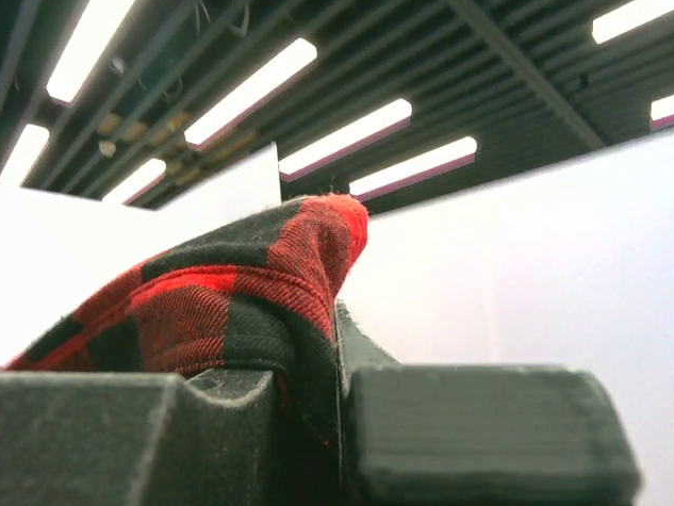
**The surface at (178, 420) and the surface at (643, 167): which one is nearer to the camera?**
the surface at (178, 420)

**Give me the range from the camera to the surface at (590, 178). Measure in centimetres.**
approximately 45.4 cm

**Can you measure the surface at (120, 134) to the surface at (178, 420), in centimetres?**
approximately 120.2 cm

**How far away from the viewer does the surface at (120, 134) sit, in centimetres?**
approximately 106.5 cm

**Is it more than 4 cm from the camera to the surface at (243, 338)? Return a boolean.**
true

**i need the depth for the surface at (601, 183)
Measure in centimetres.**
approximately 44.8 cm

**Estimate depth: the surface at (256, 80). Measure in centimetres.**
approximately 88.2 cm

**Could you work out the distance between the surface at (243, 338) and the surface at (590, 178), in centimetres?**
approximately 48.3 cm

